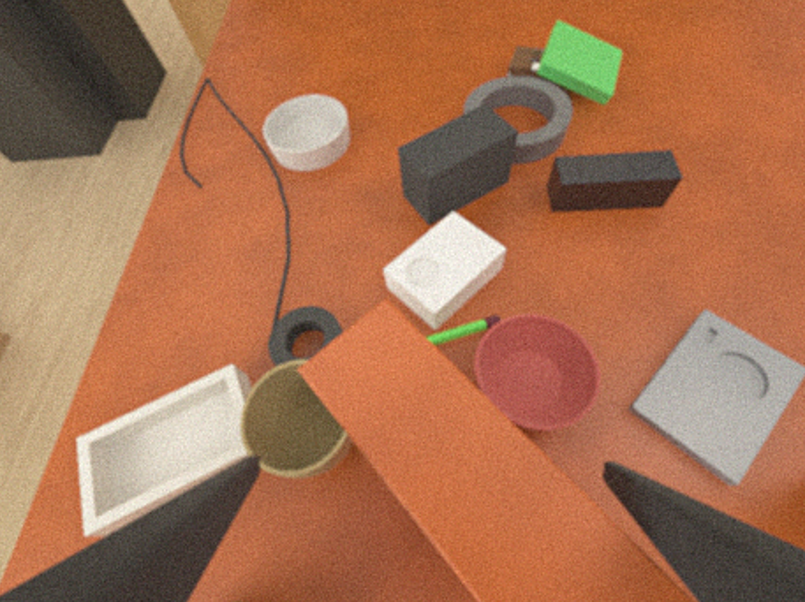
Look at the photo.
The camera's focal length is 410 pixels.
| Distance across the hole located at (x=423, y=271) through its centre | 29 mm |
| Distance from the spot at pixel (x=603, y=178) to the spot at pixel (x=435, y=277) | 167 mm |
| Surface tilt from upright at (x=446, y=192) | 0° |
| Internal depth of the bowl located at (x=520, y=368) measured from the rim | 24 mm |
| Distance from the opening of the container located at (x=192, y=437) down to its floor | 20 mm |
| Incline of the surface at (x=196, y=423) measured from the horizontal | 0° |
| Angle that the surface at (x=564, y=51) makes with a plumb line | 71° |
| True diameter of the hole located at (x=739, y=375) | 35 mm |
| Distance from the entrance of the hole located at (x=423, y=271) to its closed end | 6 mm |
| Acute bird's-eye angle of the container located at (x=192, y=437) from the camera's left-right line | 27° |
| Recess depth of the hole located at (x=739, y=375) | 4 mm |
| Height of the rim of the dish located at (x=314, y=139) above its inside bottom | 23 mm |
